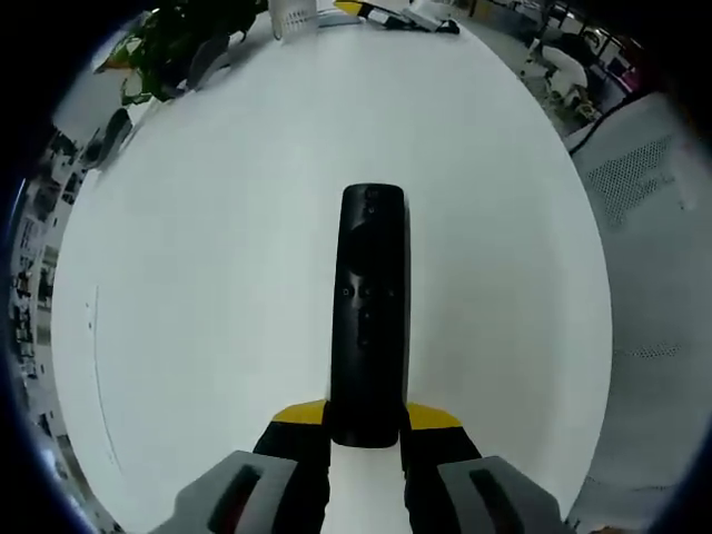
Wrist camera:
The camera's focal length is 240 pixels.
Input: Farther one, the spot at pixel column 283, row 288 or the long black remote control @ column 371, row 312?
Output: The spot at pixel column 283, row 288
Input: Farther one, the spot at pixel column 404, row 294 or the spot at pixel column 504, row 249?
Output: The spot at pixel column 504, row 249
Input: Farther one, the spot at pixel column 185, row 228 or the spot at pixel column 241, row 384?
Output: The spot at pixel column 185, row 228
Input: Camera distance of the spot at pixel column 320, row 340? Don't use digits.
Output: Five inches
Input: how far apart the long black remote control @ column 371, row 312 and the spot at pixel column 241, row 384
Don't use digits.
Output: Four inches
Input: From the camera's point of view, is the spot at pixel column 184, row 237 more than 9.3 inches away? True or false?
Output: False
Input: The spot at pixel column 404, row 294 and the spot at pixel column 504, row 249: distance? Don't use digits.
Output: Three inches
